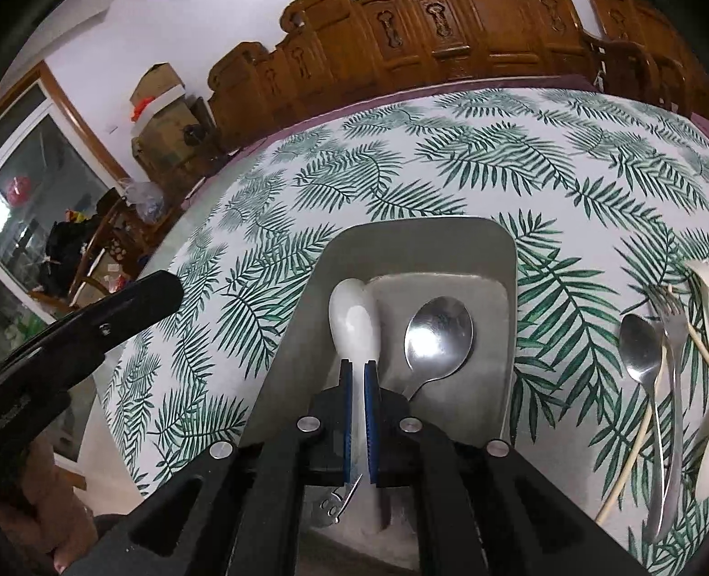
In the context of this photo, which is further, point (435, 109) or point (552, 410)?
point (435, 109)

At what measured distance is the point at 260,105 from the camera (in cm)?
132.7

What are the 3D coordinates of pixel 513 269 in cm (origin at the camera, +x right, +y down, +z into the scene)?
(8.5, -1.1, 13.3)

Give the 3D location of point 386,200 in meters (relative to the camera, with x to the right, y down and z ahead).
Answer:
(0.035, -0.095, 0.292)

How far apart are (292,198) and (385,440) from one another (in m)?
0.385

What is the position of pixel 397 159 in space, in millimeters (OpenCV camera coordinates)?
(57, -173, 343)

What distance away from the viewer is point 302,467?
6.4 cm

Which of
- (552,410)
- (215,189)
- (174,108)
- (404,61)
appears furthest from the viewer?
(174,108)

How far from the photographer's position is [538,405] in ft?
0.398

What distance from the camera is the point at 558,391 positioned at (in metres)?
0.119

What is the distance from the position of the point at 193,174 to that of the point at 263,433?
187.0 centimetres

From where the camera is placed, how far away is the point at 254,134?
1491 millimetres

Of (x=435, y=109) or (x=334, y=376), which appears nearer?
(x=334, y=376)

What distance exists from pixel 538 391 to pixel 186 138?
2.044 meters

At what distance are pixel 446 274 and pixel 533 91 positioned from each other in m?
0.486

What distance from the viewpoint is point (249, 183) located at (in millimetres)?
566

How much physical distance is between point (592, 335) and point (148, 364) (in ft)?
1.660

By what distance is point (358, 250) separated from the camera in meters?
0.201

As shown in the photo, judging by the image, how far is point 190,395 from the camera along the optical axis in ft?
0.801

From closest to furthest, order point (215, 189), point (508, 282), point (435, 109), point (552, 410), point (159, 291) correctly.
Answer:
point (159, 291) < point (552, 410) < point (508, 282) < point (435, 109) < point (215, 189)

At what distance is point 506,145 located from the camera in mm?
265

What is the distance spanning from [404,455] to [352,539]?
10.8 centimetres

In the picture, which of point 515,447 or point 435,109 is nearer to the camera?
point 515,447
